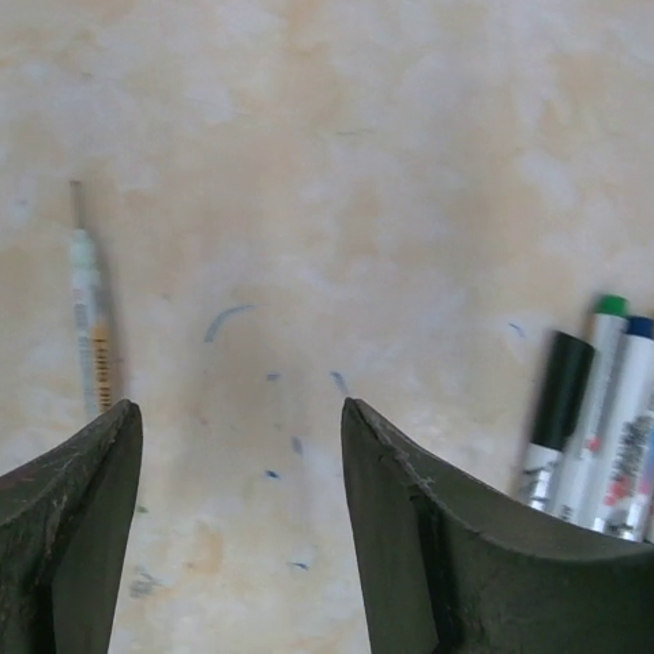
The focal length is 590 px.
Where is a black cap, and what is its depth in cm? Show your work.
Position in the image: (572, 353)
Edge pixels: (548, 446), (575, 338)
Size in pixels = sqrt((575 - 548)**2 + (446 - 338)**2) = 111 px
Real size ~ 3.9 cm
Distance = focal length * real size / size in pixels = 590 * 3.9 / 111 = 20.7 cm
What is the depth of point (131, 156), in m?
0.223
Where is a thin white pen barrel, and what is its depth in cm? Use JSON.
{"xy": [577, 463], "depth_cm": 20.2}
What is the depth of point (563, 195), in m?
0.217
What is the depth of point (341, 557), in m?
0.212
